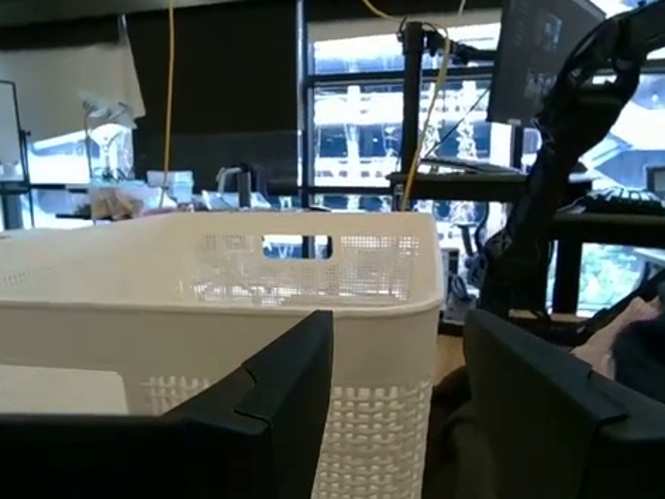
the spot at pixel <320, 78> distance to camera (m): 2.8
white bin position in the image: <173, 319>
